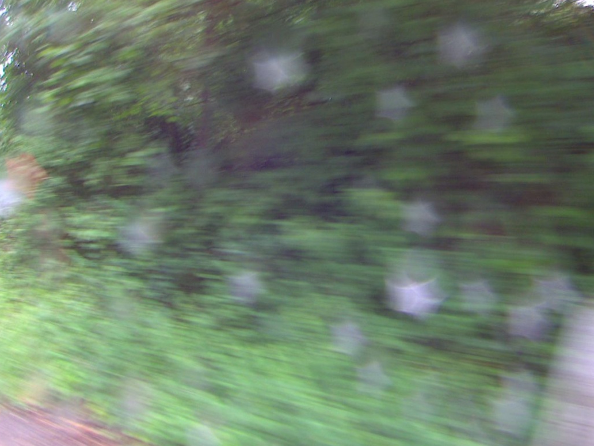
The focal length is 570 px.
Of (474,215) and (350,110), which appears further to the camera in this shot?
(350,110)

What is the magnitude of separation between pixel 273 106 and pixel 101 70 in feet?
6.93

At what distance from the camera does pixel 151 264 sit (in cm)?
520

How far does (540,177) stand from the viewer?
3.40 meters

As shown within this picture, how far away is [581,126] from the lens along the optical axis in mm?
3163

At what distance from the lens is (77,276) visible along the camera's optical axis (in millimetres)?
6348

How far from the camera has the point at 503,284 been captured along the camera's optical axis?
12.0 feet

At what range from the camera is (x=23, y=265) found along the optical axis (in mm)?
6526

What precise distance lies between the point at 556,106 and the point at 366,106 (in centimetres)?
112

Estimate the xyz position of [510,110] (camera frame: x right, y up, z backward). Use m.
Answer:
(1.22, 0.61, -3.35)

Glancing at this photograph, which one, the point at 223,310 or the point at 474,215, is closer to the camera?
the point at 474,215

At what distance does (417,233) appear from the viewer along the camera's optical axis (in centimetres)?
367

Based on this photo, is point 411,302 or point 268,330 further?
point 268,330

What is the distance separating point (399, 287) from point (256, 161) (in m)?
2.16

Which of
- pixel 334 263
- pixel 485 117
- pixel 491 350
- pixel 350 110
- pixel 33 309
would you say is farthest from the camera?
pixel 33 309

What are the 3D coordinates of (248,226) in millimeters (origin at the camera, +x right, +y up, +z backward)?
(-390, -29, -4585)

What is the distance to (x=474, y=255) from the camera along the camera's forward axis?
10.8ft

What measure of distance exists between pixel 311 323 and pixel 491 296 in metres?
1.15

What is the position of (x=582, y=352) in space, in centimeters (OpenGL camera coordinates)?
(161, -71, -327)

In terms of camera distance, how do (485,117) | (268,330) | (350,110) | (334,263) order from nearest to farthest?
(485,117) → (334,263) → (268,330) → (350,110)

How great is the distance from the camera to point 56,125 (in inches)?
270

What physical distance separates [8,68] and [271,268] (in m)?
6.58

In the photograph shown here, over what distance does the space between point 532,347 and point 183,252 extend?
3722 millimetres
